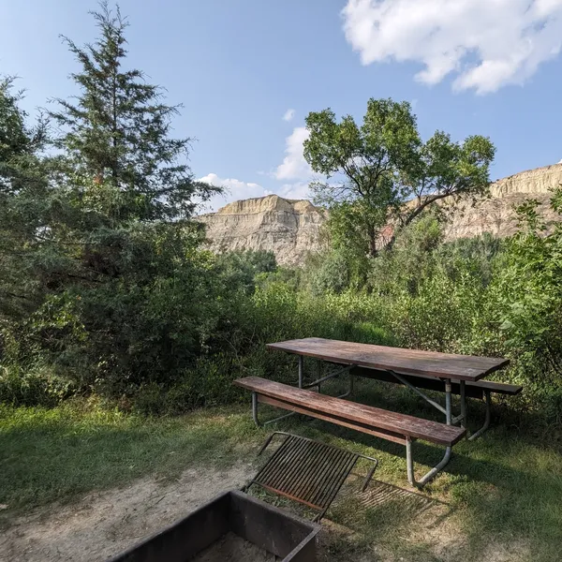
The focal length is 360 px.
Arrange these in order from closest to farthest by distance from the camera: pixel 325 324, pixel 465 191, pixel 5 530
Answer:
pixel 5 530 → pixel 325 324 → pixel 465 191

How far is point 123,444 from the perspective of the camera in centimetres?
359

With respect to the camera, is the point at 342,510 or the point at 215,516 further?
the point at 342,510

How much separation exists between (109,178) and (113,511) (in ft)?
15.2

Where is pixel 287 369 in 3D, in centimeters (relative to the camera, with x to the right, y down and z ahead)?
(9, 132, 544)

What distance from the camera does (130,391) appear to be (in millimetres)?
4652

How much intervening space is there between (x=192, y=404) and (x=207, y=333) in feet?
3.03

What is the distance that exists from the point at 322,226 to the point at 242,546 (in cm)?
1969

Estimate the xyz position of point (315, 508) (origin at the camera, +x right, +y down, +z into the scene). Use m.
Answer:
(0.21, 1.41, 2.27)

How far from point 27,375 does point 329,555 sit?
14.9 feet

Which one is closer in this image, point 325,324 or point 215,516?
point 215,516

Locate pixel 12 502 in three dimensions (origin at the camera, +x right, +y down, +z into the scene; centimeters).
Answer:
(-200, 165, 272)

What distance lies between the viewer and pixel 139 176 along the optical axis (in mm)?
5879

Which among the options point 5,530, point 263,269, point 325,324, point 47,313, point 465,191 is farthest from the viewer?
point 263,269

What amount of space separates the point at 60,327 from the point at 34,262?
0.88 metres

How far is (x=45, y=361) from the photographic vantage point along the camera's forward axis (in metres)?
4.73

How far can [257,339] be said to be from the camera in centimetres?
569

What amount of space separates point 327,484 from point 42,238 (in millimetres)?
4575

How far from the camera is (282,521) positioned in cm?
192

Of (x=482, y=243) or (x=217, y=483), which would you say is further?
(x=482, y=243)

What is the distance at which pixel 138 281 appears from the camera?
5074mm

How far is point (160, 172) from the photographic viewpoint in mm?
6125

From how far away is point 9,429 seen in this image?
388cm
